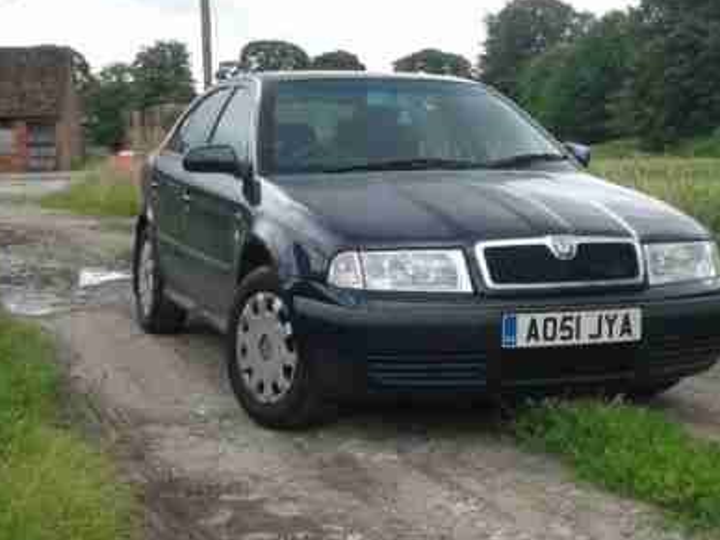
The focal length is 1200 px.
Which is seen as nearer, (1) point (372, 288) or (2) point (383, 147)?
(1) point (372, 288)

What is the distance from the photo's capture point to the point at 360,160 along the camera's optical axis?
5.74 m

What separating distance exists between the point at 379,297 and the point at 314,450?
679 mm

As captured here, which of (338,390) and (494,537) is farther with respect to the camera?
(338,390)

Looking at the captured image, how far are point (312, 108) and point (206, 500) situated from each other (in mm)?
2440

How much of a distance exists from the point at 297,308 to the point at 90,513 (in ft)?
4.91

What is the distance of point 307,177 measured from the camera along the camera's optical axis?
5547 millimetres

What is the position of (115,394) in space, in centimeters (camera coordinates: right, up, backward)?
(-118, -60, -584)

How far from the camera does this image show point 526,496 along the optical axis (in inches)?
162

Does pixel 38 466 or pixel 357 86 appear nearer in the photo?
pixel 38 466

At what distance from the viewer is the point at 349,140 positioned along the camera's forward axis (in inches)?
230

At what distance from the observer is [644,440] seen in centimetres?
445

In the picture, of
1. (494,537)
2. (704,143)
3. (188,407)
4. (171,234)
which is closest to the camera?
(494,537)

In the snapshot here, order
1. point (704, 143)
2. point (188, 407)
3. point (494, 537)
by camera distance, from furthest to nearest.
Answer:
point (704, 143) > point (188, 407) > point (494, 537)

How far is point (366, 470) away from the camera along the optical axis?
177 inches

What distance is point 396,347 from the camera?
456 cm

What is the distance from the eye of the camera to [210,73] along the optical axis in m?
22.7

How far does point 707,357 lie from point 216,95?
11.0 ft

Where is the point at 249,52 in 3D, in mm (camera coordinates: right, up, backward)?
(-6221, 12241, -67260)

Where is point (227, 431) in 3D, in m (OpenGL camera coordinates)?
(-0.56, -0.68, -5.11)

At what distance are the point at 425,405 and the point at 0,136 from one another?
53240 millimetres

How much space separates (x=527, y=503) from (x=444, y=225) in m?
1.22

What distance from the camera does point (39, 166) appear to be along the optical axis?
56.0m
